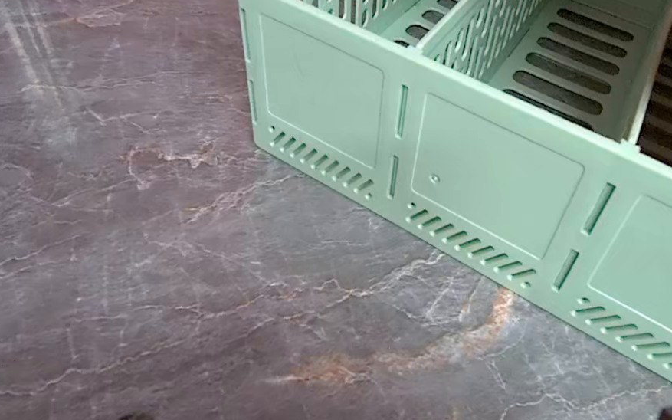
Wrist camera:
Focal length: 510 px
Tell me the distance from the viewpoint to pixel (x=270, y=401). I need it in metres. 0.201 m
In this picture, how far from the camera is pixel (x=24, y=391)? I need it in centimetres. 20.5 cm
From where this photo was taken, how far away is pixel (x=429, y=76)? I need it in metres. 0.179 m
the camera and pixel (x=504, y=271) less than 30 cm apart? yep
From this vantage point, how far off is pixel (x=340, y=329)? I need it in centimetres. 21.7 cm
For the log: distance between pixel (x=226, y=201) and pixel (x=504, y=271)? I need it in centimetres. 13.2 cm
